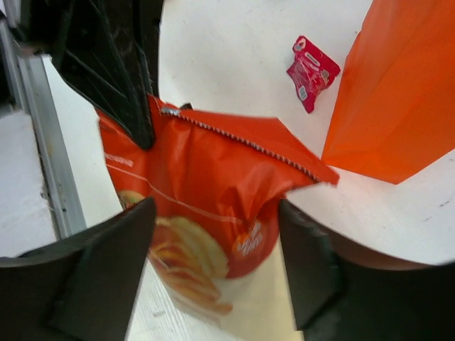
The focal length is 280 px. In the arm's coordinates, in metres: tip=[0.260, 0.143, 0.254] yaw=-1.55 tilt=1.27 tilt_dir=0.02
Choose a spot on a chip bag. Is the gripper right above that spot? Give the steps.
Chip bag: at (217, 172)
Spot straight below the gripper: (215, 205)
Error right in the picture ≈ 0.001 m
Error up in the picture ≈ 0.017 m
Picture right, in the arm's axes = (cos(yaw), sin(yaw)) = (cos(-1.55), sin(-1.55)) = (0.021, -1.000)
Picture up, in the arm's axes = (-sin(yaw), cos(yaw)) = (1.000, 0.021)
Move = error right × picture right + error up × picture up = 0.001 × (0.021, -1.000) + 0.017 × (1.000, 0.021) = (0.017, -0.001) m
New position = tip + move = (0.260, 0.143) + (0.017, -0.001) = (0.277, 0.142) m
Length of the move = √(0.017² + (-0.001)²) = 0.017 m
Lined up (within 0.02 m)? 0.017 < 0.02, so yes
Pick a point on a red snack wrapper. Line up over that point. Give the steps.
Red snack wrapper: at (313, 71)
Spot straight below the gripper: (215, 205)
Error right in the picture ≈ 0.136 m
Error up in the picture ≈ 0.271 m
Picture right, in the arm's axes = (cos(yaw), sin(yaw)) = (cos(-1.55), sin(-1.55)) = (0.021, -1.000)
Picture up, in the arm's axes = (-sin(yaw), cos(yaw)) = (1.000, 0.021)
Move = error right × picture right + error up × picture up = 0.136 × (0.021, -1.000) + 0.271 × (1.000, 0.021) = (0.274, -0.130) m
New position = tip + move = (0.260, 0.143) + (0.274, -0.130) = (0.534, 0.013) m
Length of the move = √(0.274² + (-0.130)²) = 0.303 m
Lined up before the move (within 0.02 m)? 0.303 ≥ 0.02, so no
